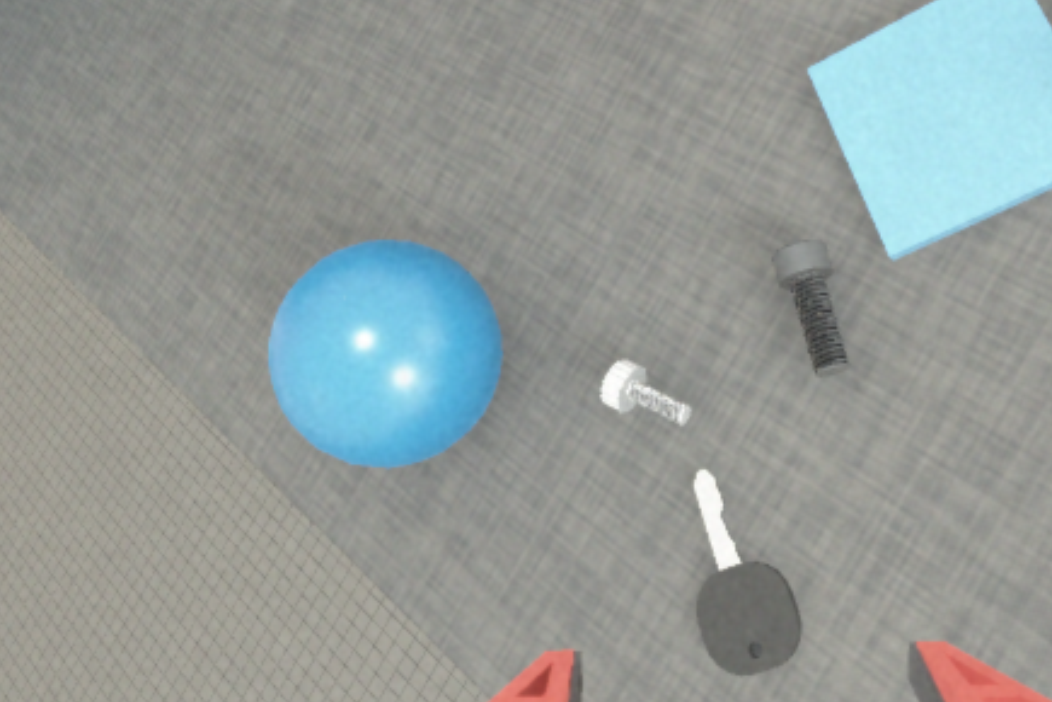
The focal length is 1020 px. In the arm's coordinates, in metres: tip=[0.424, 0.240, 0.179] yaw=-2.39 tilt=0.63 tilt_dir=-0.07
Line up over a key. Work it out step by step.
Key: at (741, 599)
Spot straight below the gripper: (985, 590)
Gap right in the image ≈ -0.062 m
Gap up in the image ≈ -0.002 m
Image right, in the arm's axes = (cos(yaw), sin(yaw)) = (cos(-2.39), sin(-2.39)) = (-0.731, -0.683)
Image up, in the arm's axes = (-sin(yaw), cos(yaw)) = (0.683, -0.731)
Move = gap right × image right + gap up × image up = -0.062 × (-0.731, -0.683) + (-0.002) × (0.683, -0.731) = (0.044, 0.044) m
Goal = tip + move = (0.424, 0.240) + (0.044, 0.044) = (0.468, 0.284) m
Distance to move = √(0.044² + 0.044²) = 0.062 m
Lined up already (within 0.02 m)? 0.062 ≥ 0.02, so no
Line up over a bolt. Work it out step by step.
Bolt: at (813, 301)
Spot straight below the gripper: (985, 590)
Gap right in the image ≈ -0.034 m
Gap up in the image ≈ 0.074 m
Image right, in the arm's axes = (cos(yaw), sin(yaw)) = (cos(-2.39), sin(-2.39)) = (-0.731, -0.683)
Image up, in the arm's axes = (-sin(yaw), cos(yaw)) = (0.683, -0.731)
Move = gap right × image right + gap up × image up = -0.034 × (-0.731, -0.683) + 0.074 × (0.683, -0.731) = (0.075, -0.031) m
Goal = tip + move = (0.424, 0.240) + (0.075, -0.031) = (0.499, 0.209) m
Distance to move = √(0.075² + (-0.031)²) = 0.081 m
Lined up already (within 0.02 m)? 0.081 ≥ 0.02, so no
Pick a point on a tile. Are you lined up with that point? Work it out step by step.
Tile: at (961, 112)
Spot straight below the gripper: (985, 590)
Gap right in the image ≈ 0.009 m (as if seen from straight overhead; perspective puts the point's pixel left of the landing spot)
Gap up in the image ≈ 0.121 m
Image right, in the arm's axes = (cos(yaw), sin(yaw)) = (cos(-2.39), sin(-2.39)) = (-0.731, -0.683)
Image up, in the arm's axes = (-sin(yaw), cos(yaw)) = (0.683, -0.731)
Move = gap right × image right + gap up × image up = 0.009 × (-0.731, -0.683) + 0.121 × (0.683, -0.731) = (0.076, -0.095) m
Goal = tip + move = (0.424, 0.240) + (0.076, -0.095) = (0.500, 0.145) m
Distance to move = √(0.076² + (-0.095)²) = 0.122 m
Lined up (within 0.02 m)? 0.122 ≥ 0.02, so no
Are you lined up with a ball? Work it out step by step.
Ball: at (385, 354)
Spot straight below the gripper: (985, 590)
Gap right in the image ≈ -0.137 m
Gap up in the image ≈ 0.063 m
Image right, in the arm's axes = (cos(yaw), sin(yaw)) = (cos(-2.39), sin(-2.39)) = (-0.731, -0.683)
Image up, in the arm's axes = (-sin(yaw), cos(yaw)) = (0.683, -0.731)
Move = gap right × image right + gap up × image up = -0.137 × (-0.731, -0.683) + 0.063 × (0.683, -0.731) = (0.143, 0.048) m
Goal = tip + move = (0.424, 0.240) + (0.143, 0.048) = (0.567, 0.288) m
Distance to move = √(0.143² + 0.048²) = 0.151 m
Lined up (within 0.02 m)? 0.151 ≥ 0.02, so no
